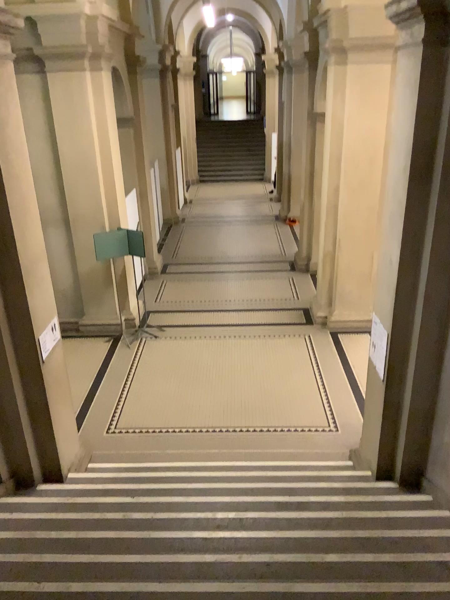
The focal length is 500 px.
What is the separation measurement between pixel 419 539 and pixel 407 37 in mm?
3301

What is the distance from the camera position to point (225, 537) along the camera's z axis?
3322mm

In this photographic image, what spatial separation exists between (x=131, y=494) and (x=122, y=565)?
4.16ft

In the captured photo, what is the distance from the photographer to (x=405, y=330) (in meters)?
3.89

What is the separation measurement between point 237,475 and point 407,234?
266 cm

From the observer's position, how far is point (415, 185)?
354 centimetres

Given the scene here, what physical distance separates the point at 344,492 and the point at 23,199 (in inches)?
138

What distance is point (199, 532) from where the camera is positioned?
341cm

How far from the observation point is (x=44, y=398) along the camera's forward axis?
4.34 metres

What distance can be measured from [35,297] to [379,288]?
2.94 m

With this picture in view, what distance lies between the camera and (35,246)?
4070mm

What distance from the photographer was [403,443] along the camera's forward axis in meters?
4.12

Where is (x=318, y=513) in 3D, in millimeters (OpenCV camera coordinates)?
(701, 1628, 3689)

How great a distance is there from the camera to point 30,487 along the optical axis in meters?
4.37

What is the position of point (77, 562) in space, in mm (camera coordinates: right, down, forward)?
(-865, 1587, 2939)

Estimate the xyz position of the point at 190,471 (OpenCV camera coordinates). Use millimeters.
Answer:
(-330, 1716, 4812)

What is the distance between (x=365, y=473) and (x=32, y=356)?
316cm

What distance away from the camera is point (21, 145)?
149 inches
